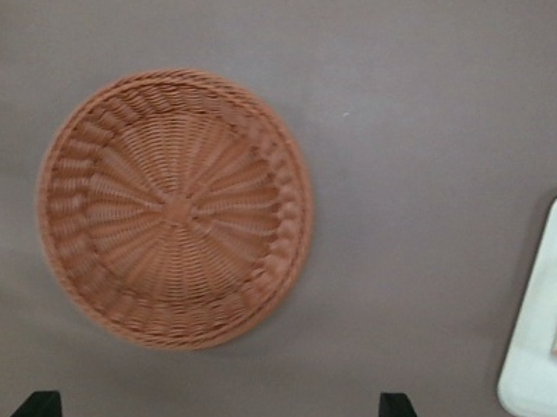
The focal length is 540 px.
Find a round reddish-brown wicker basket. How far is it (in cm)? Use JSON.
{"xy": [175, 203], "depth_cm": 59.9}
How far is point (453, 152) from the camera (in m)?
0.588
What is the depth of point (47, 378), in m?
0.641
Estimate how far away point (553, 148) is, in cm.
58.0
